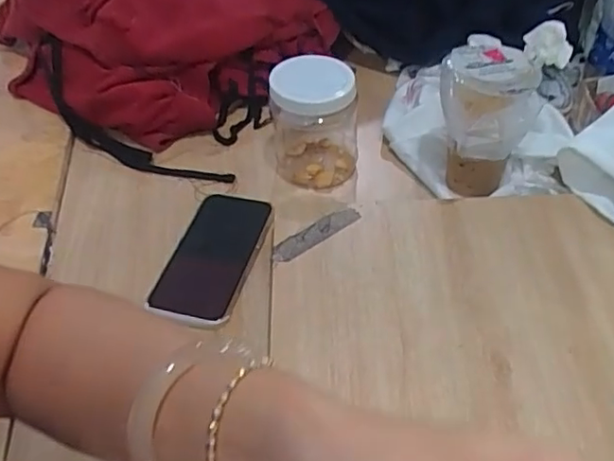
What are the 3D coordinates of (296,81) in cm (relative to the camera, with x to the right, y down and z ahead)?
(-0.7, -15.7, 61.2)

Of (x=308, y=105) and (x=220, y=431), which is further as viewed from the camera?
(x=308, y=105)

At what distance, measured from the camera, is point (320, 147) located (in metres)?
0.714

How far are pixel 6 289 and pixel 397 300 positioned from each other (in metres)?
0.300

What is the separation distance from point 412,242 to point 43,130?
47.5cm

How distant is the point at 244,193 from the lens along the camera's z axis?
0.663m

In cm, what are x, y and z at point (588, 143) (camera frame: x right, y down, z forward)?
(29.9, -9.3, 55.6)

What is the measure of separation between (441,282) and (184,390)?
31.9 cm

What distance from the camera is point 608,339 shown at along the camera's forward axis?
0.459 metres

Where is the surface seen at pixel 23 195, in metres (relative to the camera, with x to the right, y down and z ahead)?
(-0.296, -0.037, 0.672)

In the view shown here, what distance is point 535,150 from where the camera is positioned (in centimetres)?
66.0

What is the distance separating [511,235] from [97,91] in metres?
0.505

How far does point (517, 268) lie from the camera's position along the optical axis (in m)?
0.517

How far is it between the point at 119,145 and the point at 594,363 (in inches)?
22.83

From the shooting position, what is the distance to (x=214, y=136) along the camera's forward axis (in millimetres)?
742

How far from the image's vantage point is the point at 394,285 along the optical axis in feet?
1.689

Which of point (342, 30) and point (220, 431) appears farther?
point (342, 30)

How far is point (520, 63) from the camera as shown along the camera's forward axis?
0.562 metres

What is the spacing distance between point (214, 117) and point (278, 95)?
16.2 centimetres

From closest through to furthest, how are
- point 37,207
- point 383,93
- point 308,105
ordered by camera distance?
point 308,105, point 37,207, point 383,93

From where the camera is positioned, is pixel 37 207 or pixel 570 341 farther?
pixel 37 207

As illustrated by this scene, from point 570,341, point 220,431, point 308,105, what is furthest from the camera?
point 308,105

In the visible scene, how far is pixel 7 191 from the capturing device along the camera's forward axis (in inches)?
26.63
